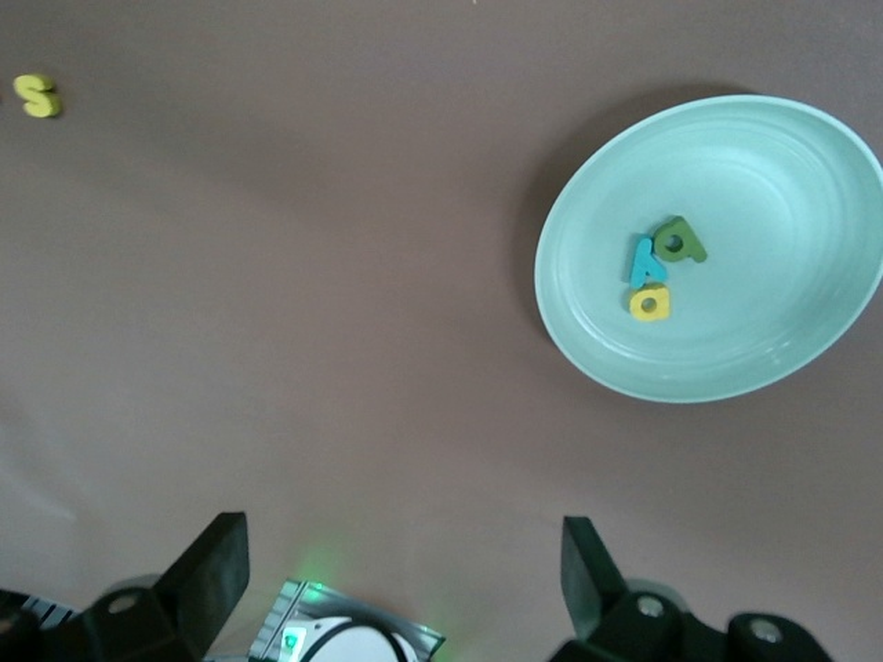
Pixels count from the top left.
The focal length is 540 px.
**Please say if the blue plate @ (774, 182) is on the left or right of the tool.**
right

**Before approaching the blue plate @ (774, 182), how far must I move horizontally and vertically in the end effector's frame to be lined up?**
right 20.3 cm / up 12.9 cm

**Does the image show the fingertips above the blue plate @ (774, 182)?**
no

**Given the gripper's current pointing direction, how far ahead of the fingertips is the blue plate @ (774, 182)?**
15.7 cm

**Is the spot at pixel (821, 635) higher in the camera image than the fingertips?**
no

